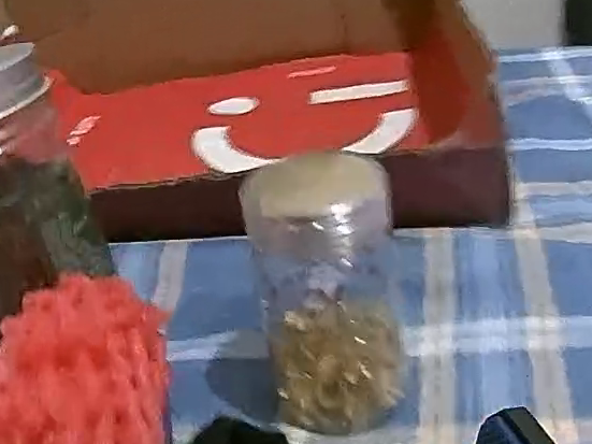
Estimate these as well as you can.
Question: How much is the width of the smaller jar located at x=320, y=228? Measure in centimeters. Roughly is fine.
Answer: 4 centimeters

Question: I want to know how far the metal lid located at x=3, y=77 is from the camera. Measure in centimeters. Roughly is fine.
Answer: 17 centimeters

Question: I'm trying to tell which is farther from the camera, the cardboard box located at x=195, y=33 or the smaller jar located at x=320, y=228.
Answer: the cardboard box

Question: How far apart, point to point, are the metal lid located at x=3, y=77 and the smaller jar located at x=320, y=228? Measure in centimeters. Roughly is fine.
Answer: 9 centimeters

